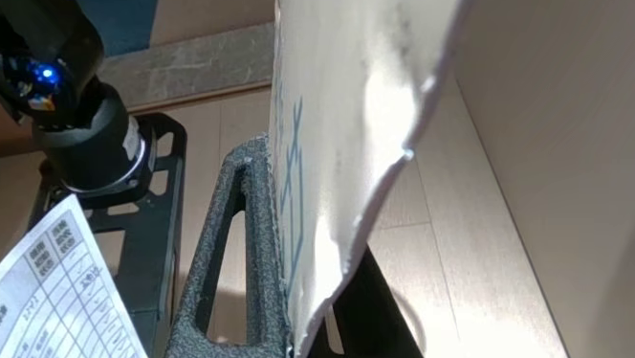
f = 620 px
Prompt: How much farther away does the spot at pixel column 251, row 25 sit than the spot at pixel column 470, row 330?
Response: 17.7 inches.

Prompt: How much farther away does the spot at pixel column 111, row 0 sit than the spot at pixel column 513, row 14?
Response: 28.5 inches.

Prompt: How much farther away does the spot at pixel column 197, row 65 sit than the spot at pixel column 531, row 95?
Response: 19.3 inches.

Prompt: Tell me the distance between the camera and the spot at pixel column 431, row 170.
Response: 44.5 inches.

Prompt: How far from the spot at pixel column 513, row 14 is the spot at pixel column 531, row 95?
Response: 4.6 inches.

